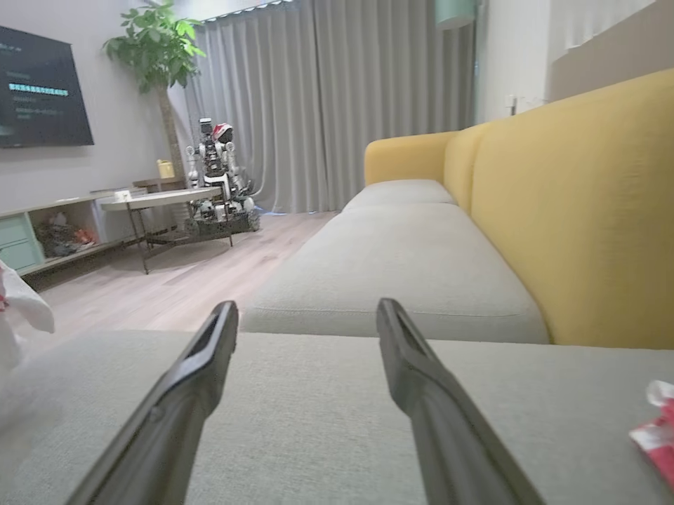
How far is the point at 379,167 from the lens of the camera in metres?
2.68

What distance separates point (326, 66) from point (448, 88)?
1.12 m

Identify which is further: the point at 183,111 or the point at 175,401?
the point at 183,111

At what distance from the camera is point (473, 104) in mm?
3147

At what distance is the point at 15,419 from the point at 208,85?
394.6 centimetres

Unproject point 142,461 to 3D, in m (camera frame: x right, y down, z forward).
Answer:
(-0.034, 0.037, 0.057)

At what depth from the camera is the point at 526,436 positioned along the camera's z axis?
27.3cm

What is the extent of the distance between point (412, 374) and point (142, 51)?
12.033 feet

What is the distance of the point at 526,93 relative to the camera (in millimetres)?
1756

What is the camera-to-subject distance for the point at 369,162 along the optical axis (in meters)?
2.71

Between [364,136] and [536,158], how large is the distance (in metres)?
2.88

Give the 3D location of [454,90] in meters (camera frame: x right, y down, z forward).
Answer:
(1.024, -1.423, 3.154)

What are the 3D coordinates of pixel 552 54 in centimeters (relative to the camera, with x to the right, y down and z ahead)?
(85.1, -78.6, 143.8)

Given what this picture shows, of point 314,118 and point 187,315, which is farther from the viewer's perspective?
point 314,118

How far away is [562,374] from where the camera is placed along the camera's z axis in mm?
343

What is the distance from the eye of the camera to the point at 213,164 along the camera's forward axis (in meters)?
2.76

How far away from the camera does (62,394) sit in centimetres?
36.3

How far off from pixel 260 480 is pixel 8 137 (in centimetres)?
268.8

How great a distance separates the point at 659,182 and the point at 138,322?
5.387 ft

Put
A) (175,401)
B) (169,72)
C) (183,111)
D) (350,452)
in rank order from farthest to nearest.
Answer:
(183,111) > (169,72) > (350,452) > (175,401)

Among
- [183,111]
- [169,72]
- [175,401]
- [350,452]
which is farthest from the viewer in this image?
[183,111]

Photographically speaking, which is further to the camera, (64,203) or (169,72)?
(169,72)

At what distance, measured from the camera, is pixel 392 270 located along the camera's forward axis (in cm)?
72.7
